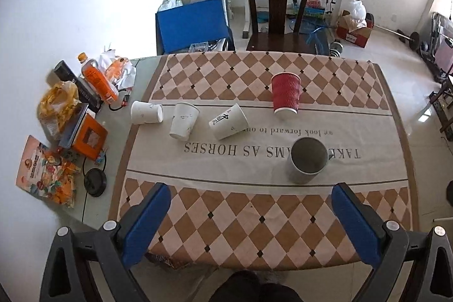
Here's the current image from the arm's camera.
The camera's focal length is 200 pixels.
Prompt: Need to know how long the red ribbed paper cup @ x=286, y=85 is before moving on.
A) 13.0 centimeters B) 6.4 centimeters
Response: A

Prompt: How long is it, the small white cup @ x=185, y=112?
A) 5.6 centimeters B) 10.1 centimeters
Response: B

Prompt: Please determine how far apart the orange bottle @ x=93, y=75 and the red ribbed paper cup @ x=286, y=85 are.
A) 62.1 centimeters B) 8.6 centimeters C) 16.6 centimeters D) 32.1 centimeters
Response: A

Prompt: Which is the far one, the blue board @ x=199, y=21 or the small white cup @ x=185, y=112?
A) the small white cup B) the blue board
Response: B

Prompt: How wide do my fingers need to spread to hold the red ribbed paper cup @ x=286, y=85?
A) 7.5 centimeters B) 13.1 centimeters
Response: A

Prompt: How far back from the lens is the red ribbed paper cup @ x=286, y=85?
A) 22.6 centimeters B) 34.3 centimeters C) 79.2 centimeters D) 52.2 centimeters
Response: D

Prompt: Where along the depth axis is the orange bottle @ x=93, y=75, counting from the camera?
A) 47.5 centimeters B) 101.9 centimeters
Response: A

